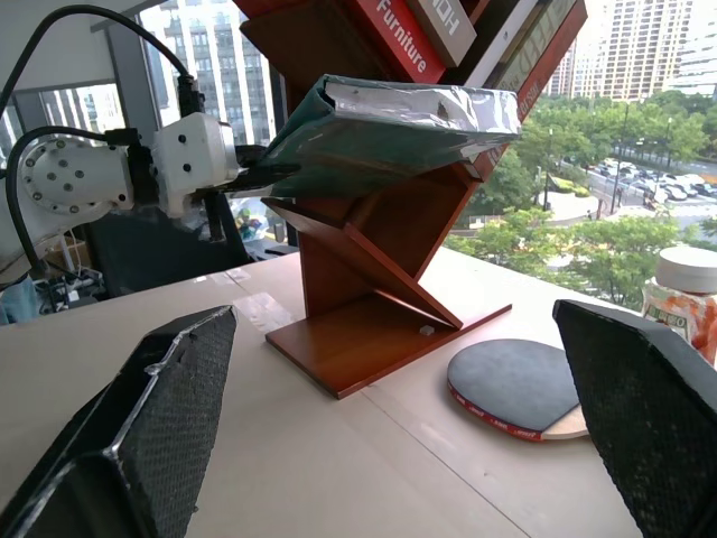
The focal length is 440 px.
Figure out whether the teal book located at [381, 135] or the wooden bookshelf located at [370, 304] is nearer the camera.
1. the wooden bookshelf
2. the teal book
2
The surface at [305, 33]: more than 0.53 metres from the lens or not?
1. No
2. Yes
1
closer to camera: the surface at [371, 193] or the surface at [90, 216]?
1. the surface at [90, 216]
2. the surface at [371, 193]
1
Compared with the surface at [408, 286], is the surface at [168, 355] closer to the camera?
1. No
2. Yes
2
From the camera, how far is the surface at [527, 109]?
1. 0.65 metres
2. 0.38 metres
2
